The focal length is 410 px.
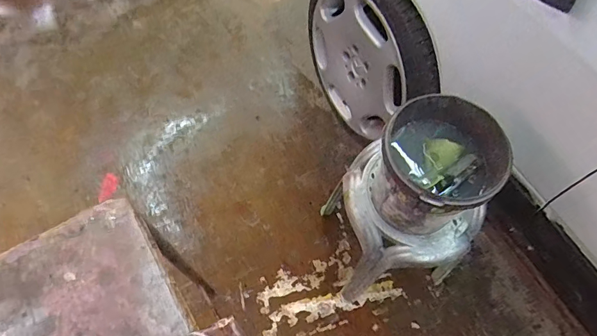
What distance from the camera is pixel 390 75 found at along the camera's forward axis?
110.3 centimetres

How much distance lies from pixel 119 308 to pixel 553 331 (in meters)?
1.223

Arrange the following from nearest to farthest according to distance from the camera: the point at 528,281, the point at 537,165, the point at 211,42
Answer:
the point at 537,165, the point at 528,281, the point at 211,42

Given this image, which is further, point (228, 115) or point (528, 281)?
point (228, 115)

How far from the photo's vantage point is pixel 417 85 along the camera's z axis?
1024 millimetres

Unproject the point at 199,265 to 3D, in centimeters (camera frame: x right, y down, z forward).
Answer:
(-30.6, 30.0, 127.1)

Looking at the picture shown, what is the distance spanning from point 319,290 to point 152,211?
604 mm

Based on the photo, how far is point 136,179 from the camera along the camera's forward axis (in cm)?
139.6

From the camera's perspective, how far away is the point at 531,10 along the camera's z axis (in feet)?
2.459

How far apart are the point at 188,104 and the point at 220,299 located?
0.722 meters

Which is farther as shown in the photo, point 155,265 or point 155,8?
point 155,8

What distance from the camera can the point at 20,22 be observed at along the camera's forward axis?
1652mm

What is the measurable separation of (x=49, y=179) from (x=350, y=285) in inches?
41.26

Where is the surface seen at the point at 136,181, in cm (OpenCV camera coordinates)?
(-54.9, 4.7, 139.4)

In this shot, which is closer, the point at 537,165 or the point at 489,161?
the point at 489,161

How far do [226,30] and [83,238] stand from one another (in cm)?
127.7

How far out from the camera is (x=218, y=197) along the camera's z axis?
4.402ft

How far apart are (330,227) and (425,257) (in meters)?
0.462

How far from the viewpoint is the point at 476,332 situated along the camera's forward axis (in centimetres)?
121.6

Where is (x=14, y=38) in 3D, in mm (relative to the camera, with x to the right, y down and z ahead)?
(-1115, -507, 1611)

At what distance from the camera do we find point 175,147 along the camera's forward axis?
1441 millimetres

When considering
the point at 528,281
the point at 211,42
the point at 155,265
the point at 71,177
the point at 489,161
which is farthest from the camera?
the point at 211,42

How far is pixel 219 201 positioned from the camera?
4.385 ft
